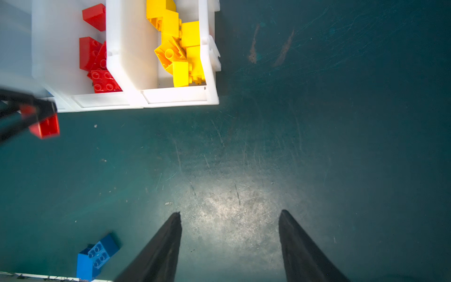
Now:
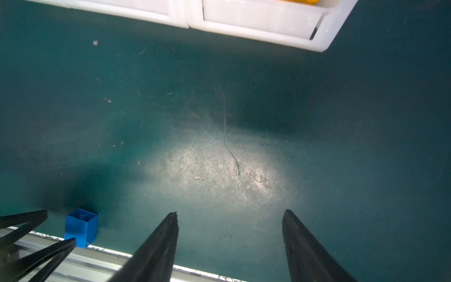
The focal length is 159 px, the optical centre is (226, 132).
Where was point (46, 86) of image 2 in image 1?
[66, 160]
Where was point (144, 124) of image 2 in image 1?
[128, 172]
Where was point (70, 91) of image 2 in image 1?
[81, 160]
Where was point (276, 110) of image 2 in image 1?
[209, 143]
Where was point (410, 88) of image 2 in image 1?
[289, 109]
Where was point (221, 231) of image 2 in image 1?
[191, 245]
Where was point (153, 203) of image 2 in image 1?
[139, 231]
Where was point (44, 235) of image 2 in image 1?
[62, 278]
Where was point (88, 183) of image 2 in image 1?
[93, 224]
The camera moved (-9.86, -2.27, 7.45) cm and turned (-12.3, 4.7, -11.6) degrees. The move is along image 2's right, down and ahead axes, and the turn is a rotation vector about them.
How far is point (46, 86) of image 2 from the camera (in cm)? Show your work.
Same point in image 1: (66, 160)
Lens distortion: small
Without the rotation = (66, 160) rotated by (12.3, -4.7, 11.6) degrees = (37, 89)
Disparity in x = 37 − 46 = -9 px, too small to triangulate
Depth by eye ≈ 19.7 cm
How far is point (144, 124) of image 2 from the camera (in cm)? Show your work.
Same point in image 1: (128, 172)
Lens distortion: small
Without the rotation = (128, 172) rotated by (12.3, -4.7, 11.6) degrees = (108, 116)
Disparity in x = 108 − 144 = -36 px
Pixels from centre = 108 − 226 = -118 px
Depth = (focal length × move right − pixels from centre × move ahead) ÷ disparity = (159 × (-9.86) − (-118) × 7.45) ÷ (-36) = (-1567.74 − (-879.1)) ÷ (-36) = -688.64 ÷ (-36) = 19.1 cm
